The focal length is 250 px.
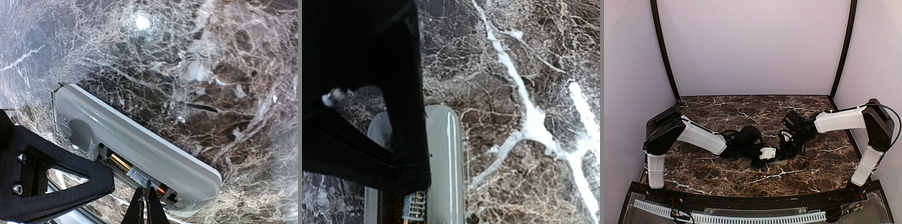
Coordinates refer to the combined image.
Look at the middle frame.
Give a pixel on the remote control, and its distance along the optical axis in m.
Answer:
(445,168), 0.108 m

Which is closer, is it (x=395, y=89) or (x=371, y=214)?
(x=395, y=89)

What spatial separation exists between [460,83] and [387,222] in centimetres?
8.3

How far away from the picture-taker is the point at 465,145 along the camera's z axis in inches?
5.05

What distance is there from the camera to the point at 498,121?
0.421ft

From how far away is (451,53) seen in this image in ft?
0.498

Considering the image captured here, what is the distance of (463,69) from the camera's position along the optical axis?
0.145 meters

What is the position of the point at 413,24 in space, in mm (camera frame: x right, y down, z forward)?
(-7, -16, 44)

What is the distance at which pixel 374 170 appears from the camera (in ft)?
0.278

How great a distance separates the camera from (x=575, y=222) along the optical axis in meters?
0.100

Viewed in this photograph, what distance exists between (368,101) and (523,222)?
0.377ft

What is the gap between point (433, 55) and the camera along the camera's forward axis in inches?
6.11

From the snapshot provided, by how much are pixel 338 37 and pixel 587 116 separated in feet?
0.388

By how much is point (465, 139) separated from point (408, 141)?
0.198ft

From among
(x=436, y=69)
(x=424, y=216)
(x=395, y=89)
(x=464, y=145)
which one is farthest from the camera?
(x=436, y=69)

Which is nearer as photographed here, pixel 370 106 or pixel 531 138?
pixel 531 138

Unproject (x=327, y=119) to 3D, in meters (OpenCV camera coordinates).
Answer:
(-0.045, 0.003, 0.084)

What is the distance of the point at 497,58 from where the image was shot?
0.465 feet
